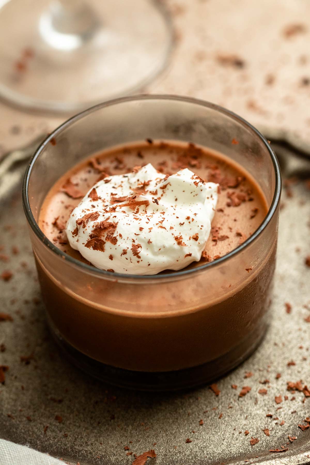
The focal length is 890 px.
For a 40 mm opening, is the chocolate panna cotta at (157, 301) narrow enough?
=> No
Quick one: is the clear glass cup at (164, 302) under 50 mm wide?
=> No
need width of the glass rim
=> Roughly 83 mm
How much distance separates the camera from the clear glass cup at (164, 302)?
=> Roughly 277 mm
